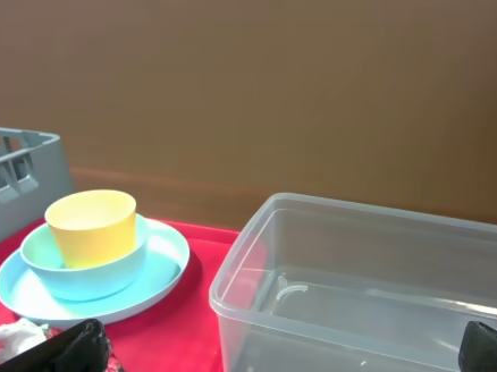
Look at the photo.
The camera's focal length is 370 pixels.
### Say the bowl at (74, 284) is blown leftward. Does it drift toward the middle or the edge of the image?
The edge.

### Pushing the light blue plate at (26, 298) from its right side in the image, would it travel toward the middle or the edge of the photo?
The edge.

